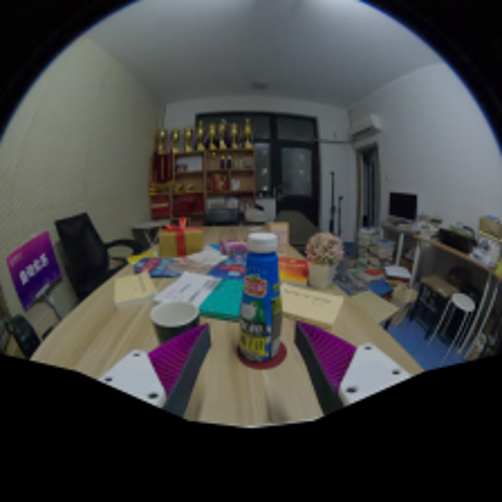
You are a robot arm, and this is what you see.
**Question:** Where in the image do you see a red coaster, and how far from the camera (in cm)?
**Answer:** (263, 364), 29.2cm

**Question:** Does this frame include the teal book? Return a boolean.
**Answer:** True

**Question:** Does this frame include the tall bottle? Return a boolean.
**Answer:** True

